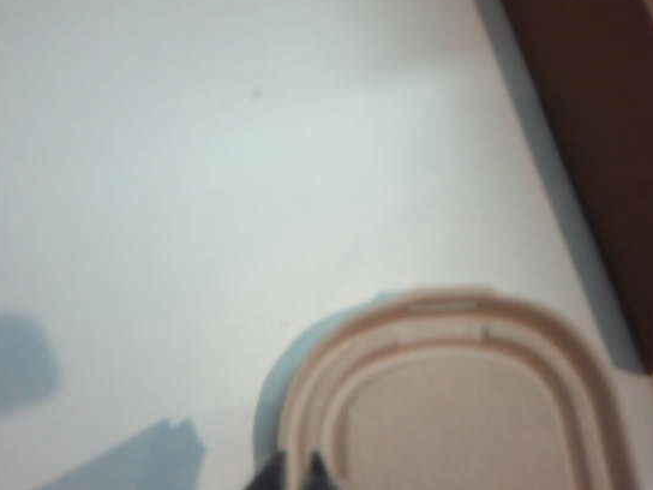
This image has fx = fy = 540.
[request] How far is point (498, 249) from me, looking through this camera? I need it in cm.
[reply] 20.8 centimeters.
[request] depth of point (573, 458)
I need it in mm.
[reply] 187 millimeters.
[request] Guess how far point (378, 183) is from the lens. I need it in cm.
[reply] 20.1 centimeters.
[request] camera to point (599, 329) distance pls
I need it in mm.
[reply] 210 millimeters.
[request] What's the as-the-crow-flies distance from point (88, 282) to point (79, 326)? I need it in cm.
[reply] 1.3 centimeters.
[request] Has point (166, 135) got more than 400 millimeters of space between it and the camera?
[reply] No.
